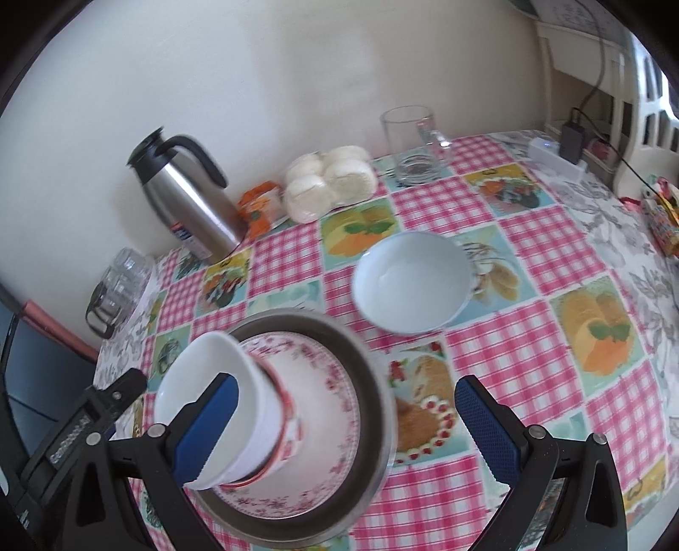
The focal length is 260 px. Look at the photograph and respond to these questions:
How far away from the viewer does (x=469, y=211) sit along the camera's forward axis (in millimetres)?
316

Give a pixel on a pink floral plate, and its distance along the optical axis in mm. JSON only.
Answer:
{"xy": [327, 407], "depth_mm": 219}

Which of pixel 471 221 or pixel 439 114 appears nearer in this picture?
pixel 471 221

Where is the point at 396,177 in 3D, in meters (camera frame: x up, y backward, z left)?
(0.208, -0.407, -0.090)

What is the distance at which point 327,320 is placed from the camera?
9.53 inches

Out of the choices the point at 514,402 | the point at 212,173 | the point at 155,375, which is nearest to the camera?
the point at 514,402

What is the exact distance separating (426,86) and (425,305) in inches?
17.75

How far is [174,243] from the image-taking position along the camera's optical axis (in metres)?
0.60

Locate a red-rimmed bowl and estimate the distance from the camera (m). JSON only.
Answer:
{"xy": [289, 420], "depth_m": 0.166}

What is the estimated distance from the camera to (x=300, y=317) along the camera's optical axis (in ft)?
0.83

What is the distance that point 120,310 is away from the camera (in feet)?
1.68

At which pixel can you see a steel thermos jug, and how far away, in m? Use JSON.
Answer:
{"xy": [187, 199], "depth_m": 0.360}

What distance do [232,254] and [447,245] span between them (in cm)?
38.3

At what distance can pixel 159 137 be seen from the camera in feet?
0.94

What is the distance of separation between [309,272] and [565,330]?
0.33 metres

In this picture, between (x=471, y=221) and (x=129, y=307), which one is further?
(x=129, y=307)

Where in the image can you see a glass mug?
(412, 140)

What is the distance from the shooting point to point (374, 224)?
360 mm

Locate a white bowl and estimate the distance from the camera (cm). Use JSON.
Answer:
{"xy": [200, 377], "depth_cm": 17.6}

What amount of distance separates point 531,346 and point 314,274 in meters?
0.28

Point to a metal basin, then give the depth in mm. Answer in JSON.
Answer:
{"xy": [374, 382], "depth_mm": 197}

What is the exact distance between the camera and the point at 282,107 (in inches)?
15.43

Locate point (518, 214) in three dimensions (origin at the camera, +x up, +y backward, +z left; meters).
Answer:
(0.117, -0.288, -0.241)
